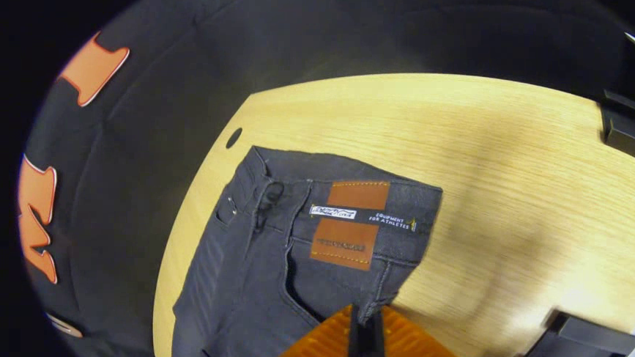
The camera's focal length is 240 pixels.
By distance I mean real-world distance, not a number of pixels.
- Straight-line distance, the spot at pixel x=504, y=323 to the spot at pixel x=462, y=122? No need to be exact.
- ~16cm
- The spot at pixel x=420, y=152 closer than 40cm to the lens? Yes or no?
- yes
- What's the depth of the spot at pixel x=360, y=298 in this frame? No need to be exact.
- Approximately 13cm.
